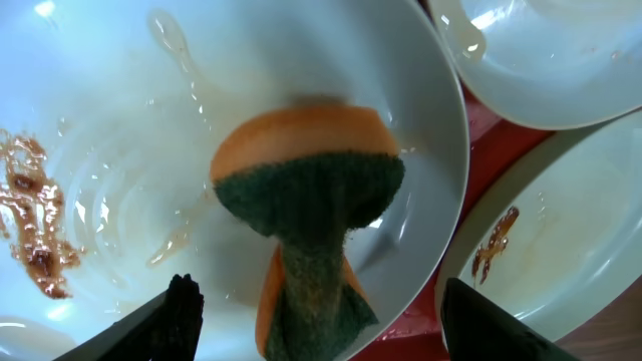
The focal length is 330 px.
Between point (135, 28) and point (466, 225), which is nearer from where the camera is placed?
point (135, 28)

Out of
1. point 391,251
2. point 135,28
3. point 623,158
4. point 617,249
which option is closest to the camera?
point 135,28

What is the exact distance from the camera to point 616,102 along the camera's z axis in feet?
0.444

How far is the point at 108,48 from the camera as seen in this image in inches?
3.26

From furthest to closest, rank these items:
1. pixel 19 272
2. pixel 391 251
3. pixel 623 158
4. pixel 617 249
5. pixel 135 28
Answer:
pixel 617 249 > pixel 623 158 > pixel 391 251 > pixel 19 272 > pixel 135 28

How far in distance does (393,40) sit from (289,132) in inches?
1.79

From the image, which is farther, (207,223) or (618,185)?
(618,185)

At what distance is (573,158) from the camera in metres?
0.168

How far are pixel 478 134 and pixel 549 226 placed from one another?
101 millimetres

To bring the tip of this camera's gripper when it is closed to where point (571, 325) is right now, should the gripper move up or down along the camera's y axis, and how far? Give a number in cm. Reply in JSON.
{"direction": "down", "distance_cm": 7.7}

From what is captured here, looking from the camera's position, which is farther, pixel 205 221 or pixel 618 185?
pixel 618 185

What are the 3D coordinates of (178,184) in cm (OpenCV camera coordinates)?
(-4.7, 0.1, 10.6)

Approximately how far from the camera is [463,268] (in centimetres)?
16.0

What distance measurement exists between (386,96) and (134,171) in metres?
0.086

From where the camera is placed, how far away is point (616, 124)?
16.1cm

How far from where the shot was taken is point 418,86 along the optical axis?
110mm

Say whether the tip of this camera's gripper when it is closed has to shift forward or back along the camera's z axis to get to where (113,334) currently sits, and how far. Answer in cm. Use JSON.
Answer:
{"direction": "back", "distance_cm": 3.1}

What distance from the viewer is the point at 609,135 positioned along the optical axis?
0.166 meters

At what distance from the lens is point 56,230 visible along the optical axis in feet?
0.331

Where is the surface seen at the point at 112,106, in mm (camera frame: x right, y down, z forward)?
(-58, -21, 89)

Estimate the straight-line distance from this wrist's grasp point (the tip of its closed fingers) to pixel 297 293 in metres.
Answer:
0.007

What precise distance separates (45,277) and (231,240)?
6.1 centimetres

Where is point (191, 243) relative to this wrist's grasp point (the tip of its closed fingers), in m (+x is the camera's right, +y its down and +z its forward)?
(-0.047, -0.011, 0.024)

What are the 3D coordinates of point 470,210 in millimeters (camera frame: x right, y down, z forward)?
(75, 14, 162)

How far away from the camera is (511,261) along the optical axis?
0.201 meters

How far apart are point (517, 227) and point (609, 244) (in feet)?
0.368
